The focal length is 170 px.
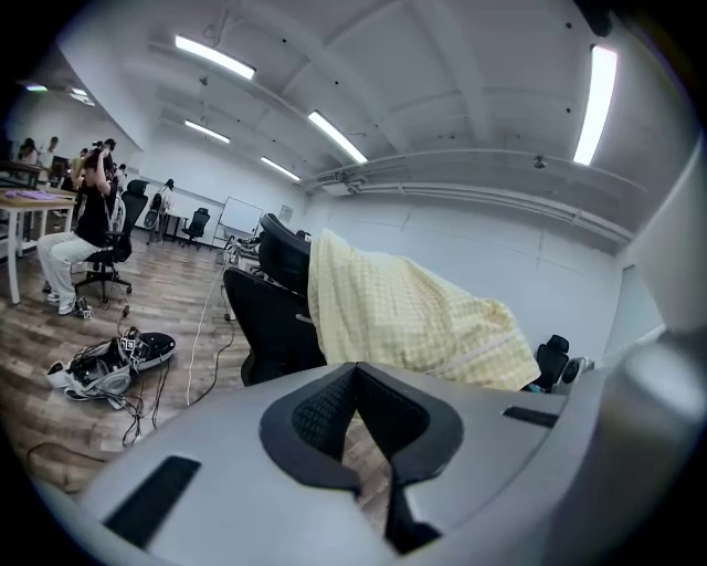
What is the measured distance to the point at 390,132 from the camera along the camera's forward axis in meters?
2.31

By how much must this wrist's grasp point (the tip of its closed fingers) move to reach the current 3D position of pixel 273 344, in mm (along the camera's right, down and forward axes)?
(-243, 132, 347)

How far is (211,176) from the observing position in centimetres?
333.8

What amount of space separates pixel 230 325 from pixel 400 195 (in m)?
3.83

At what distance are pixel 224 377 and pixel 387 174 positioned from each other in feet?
14.09

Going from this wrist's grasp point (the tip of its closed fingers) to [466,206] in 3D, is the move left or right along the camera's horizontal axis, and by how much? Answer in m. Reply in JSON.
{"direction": "right", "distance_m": 2.015}

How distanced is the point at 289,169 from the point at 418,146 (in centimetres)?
380.2

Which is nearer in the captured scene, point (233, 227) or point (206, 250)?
point (206, 250)

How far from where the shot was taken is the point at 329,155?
3.46 meters

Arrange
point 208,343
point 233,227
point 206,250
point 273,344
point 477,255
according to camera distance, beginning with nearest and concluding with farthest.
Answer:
1. point 273,344
2. point 208,343
3. point 477,255
4. point 206,250
5. point 233,227

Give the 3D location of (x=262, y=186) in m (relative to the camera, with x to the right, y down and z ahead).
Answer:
(-2.774, -2.998, 4.406)

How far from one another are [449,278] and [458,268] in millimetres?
228

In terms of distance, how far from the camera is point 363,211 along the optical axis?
12.926 feet

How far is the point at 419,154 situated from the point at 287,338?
9.385 feet

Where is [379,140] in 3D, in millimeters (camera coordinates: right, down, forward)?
(551, -2816, 2706)

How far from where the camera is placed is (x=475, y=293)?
7.182 feet

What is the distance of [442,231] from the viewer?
268.3 cm

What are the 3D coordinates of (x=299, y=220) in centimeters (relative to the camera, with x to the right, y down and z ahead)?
(-185.1, -222.3, 562.8)

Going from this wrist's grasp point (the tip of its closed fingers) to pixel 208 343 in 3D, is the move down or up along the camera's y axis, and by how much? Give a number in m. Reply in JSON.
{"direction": "down", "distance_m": 0.453}

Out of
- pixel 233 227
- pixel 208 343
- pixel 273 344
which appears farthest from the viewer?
pixel 233 227

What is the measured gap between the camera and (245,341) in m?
1.38

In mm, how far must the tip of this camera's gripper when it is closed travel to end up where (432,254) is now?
3024

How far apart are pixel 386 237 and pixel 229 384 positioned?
340.7 cm

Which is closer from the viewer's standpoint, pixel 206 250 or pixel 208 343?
pixel 208 343

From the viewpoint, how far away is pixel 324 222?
191.89 inches

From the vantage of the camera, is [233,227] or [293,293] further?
[233,227]

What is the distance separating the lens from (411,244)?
301.8cm
